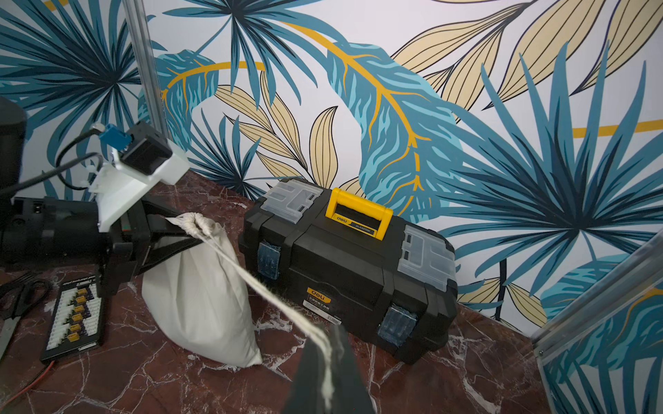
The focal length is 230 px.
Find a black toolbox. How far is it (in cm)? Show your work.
Pixel: (381, 286)
Edges: (253, 207), (455, 316)
Span in pixels = sqrt((455 - 253)^2 + (316 - 207)^2) = 230 px
True span: about 38.8 cm
Distance = focal length * true span / span in pixels = 230 * 38.8 / 230 = 38.8 cm
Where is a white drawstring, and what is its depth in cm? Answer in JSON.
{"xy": [194, 223], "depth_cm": 29.6}
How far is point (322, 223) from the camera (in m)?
0.449
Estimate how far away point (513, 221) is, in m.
0.486
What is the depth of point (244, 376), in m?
0.394
